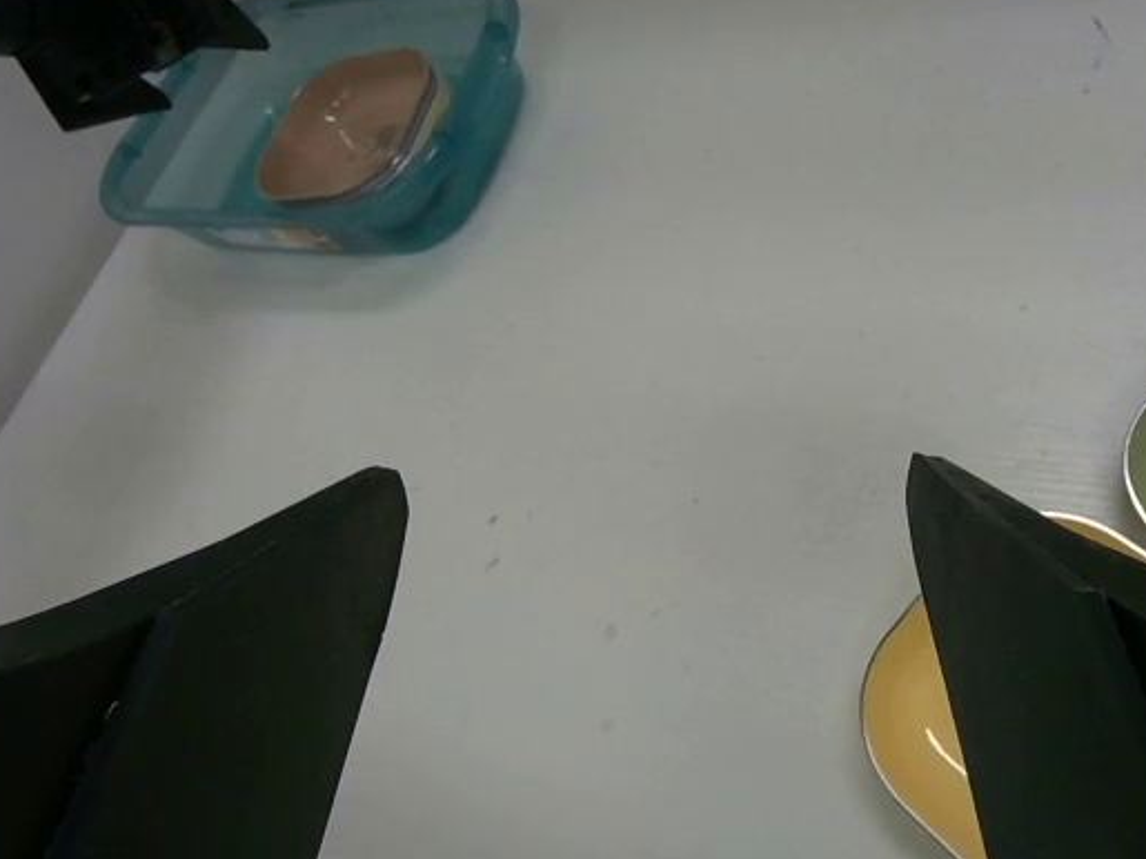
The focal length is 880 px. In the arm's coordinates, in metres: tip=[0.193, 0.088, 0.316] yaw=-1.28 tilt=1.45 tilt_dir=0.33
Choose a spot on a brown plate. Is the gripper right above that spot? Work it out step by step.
Brown plate: pixel (911, 735)
Where the gripper would land: (909, 747)
Offset right in the image ≈ 0.001 m
Offset up in the image ≈ 0.005 m
Image right, in the arm's axes = (cos(yaw), sin(yaw)) = (cos(-1.28), sin(-1.28)) = (0.287, -0.958)
Image up, in the arm's axes = (-sin(yaw), cos(yaw)) = (0.958, 0.287)
Move = offset right · image right + offset up · image up = 0.001 · (0.287, -0.958) + 0.005 · (0.958, 0.287) = (0.005, 0.000) m
Target = tip + move = (0.193, 0.088) + (0.005, 0.000) = (0.198, 0.088) m
Length of the move = √(0.005² + 0.000²) = 0.005 m
Lined up (within 0.02 m)? 0.005 < 0.02, so yes
